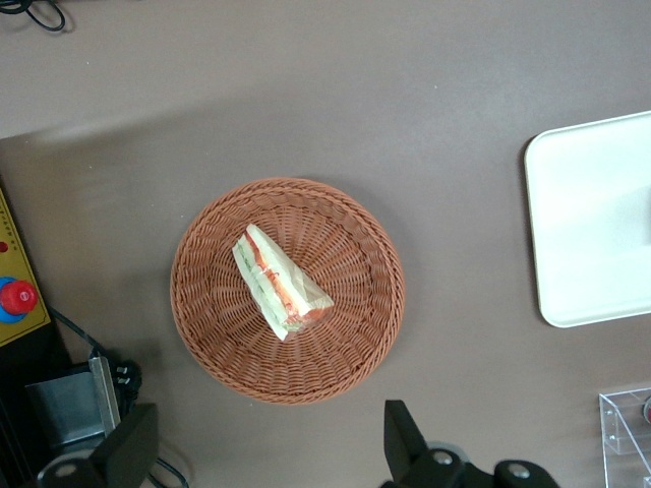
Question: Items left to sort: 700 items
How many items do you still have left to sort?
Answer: 700 items

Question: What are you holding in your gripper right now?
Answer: Nothing

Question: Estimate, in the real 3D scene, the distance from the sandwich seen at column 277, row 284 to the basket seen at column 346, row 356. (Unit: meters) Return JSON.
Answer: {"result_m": 0.159}

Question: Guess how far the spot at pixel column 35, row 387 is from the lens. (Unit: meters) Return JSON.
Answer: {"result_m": 0.502}

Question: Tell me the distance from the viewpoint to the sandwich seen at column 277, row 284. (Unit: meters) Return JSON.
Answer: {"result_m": 0.442}

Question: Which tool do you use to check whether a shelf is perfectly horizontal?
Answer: A spirit level

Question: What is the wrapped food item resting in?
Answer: A woven basket

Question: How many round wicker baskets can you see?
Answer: There is one round wicker basket.

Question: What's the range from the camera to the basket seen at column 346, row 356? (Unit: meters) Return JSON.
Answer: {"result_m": 0.530}

